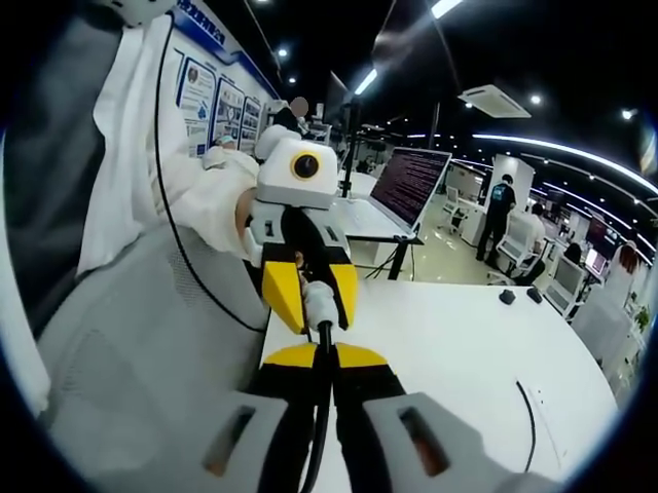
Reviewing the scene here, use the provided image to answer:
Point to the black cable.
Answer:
(326,347)

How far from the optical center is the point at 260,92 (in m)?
3.074

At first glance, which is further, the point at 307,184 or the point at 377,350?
the point at 377,350

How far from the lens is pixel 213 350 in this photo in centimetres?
24.1

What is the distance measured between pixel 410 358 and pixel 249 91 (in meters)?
3.839

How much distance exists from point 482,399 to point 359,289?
409 mm

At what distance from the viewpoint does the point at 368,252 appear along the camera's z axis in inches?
92.31

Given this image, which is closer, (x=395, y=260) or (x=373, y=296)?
(x=373, y=296)

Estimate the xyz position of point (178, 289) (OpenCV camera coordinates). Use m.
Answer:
(-0.180, 0.049, 0.210)

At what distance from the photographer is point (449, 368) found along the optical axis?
1.106ft

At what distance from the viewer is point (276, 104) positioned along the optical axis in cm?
371.5

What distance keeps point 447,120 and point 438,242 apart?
10.390 ft

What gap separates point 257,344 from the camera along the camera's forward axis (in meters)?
0.352

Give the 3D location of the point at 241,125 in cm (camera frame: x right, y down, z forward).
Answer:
(-134.0, -186.5, 273.3)

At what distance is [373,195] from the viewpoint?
0.790 m

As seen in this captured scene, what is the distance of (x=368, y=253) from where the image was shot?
2.328m

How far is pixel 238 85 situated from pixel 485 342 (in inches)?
140.61

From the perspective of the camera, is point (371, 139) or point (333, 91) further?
point (371, 139)
